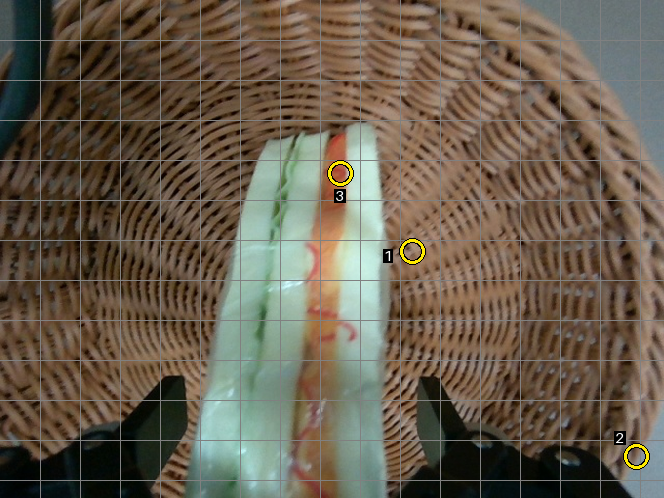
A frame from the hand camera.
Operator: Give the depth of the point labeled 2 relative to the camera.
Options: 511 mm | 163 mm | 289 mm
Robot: 163 mm
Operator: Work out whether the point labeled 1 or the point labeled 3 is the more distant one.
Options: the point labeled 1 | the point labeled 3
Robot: the point labeled 1
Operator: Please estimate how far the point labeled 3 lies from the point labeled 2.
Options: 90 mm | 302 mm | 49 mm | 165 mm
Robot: 165 mm
